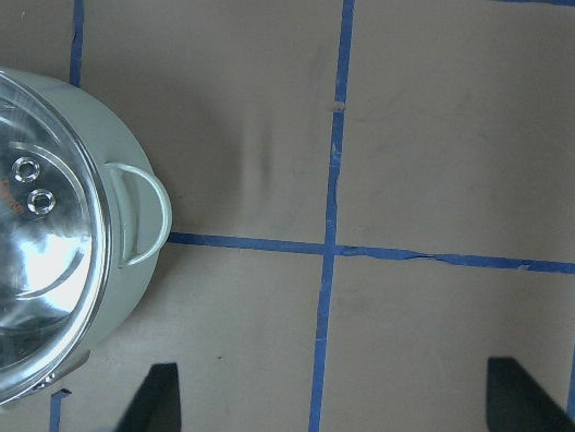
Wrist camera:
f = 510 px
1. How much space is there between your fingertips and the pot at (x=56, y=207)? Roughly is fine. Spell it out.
Three hundred forty-four millimetres.
